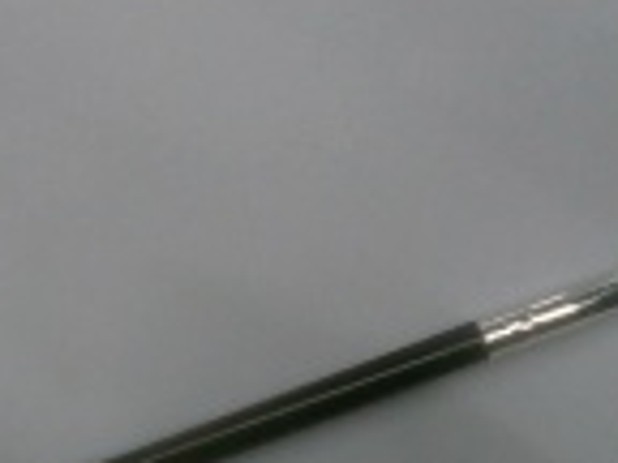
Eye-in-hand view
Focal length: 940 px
Prompt: Tell me the distance between the camera and the thin black brush at column 315, row 400.
Response: It's roughly 0.133 metres from the lens.

Prompt: Depth of the point at column 328, row 340 from the viewer?
Response: The point at column 328, row 340 sits about 0.136 metres away.

Prompt: Is the point at column 607, row 23 less than 0.1 metres from the camera? True or false?
Response: false

Prompt: The thin black brush at column 315, row 400 from the point at column 461, row 345, distance?
Response: Best guess: 0.023 metres.

Prompt: How far away from the viewer does the point at column 495, row 169 sit?
Response: Maybe 0.144 metres.

Prompt: So how far is the point at column 495, row 169 from the point at column 87, row 15?
Response: That's roughly 0.066 metres.

Prompt: What is the direct line distance between the point at column 607, row 23 and the point at column 229, row 96?
Response: Close to 0.059 metres.

